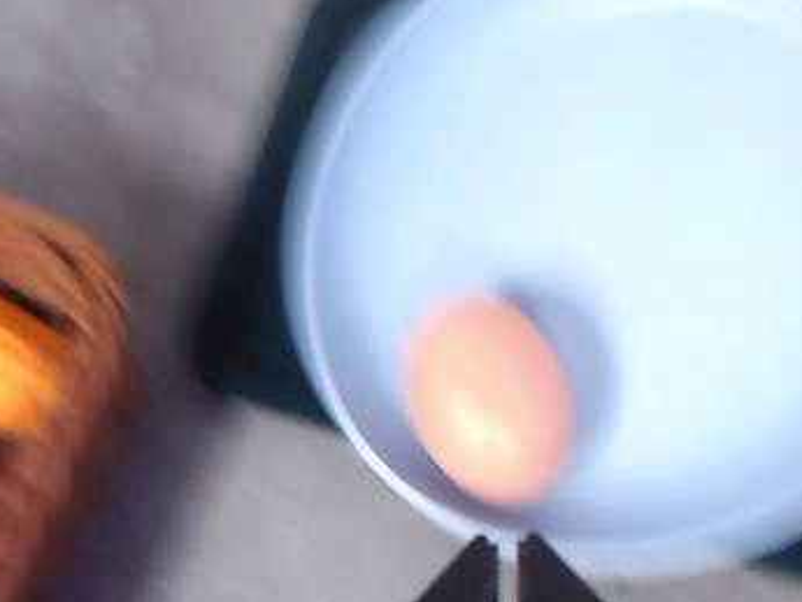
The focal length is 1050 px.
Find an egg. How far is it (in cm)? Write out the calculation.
Position in the image: (491, 407)
Edges: (426, 314), (553, 483)
Apparent size = √((553 - 426)² + (483 - 314)²) = 211 px
True size ≈ 5.7 cm
Distance from the camera = focal length × true size / apparent size = 1050 × 5.7 / 211 = 28.4 cm
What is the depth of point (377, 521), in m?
0.324
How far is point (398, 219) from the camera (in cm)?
33.3
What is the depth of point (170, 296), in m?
0.368
